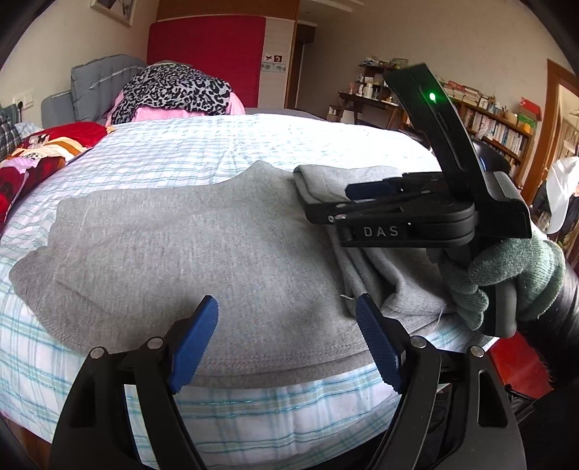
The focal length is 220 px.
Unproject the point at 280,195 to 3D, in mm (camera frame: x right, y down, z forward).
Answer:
(-8, -51, 265)

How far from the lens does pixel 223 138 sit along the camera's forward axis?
54.4 centimetres

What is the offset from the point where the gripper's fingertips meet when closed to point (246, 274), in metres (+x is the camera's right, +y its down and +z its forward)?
(-0.029, -0.009, 0.028)

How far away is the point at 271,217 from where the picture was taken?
22.1 cm

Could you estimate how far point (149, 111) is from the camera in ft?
2.581

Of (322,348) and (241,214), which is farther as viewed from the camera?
(241,214)

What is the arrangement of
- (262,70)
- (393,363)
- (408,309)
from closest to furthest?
(393,363) → (408,309) → (262,70)

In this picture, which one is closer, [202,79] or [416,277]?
[416,277]

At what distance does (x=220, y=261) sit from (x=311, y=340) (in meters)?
0.087

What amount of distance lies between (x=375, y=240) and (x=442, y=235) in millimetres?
42

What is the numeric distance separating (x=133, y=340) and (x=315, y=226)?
184 mm

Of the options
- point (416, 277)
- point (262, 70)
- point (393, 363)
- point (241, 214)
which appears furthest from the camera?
point (262, 70)

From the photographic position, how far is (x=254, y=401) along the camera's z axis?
106 millimetres

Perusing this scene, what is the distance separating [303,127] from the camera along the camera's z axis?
68.8cm

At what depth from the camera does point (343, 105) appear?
3146 mm

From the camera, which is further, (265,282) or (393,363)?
(265,282)

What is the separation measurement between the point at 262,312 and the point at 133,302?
3.40 inches

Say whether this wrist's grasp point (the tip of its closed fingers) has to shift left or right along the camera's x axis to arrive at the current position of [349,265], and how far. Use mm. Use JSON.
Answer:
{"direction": "right", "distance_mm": 48}

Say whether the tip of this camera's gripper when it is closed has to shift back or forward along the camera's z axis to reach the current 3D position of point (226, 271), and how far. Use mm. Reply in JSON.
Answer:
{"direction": "forward", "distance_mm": 26}

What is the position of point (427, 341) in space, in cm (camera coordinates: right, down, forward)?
(5.5, 4.1, 6.8)

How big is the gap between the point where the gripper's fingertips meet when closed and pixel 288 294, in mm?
21

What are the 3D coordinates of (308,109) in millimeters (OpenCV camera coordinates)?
(492, -2973, 4512)

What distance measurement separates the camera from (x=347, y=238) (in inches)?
5.36

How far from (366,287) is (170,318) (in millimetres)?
135

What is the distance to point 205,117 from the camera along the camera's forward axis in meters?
0.645

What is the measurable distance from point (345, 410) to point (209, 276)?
13.5cm

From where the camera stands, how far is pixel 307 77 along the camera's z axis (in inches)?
170.28
